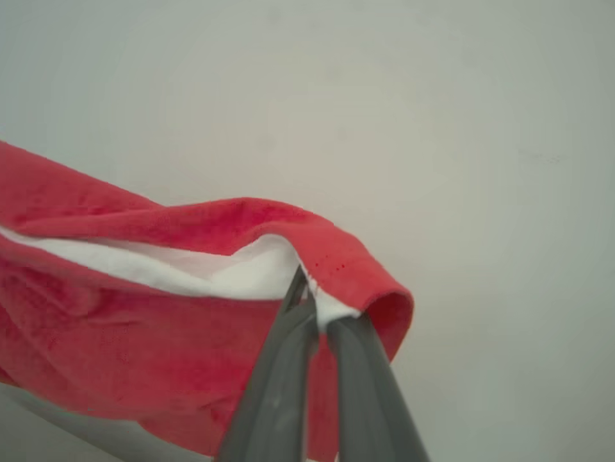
* **the point at x=98, y=39 camera depth:** 35.0 centimetres
* **the point at x=160, y=133 or the point at x=323, y=182 in front:** The point at x=323, y=182
* **proximity winner the point at x=539, y=85 vs the point at x=125, y=36:** The point at x=539, y=85
* **depth of the point at x=93, y=163:** 40.0 centimetres
* **spatial distance the point at x=421, y=237 to the point at x=93, y=163:** 38.8 centimetres
* **the point at x=421, y=237 camera range:** 27.6 centimetres
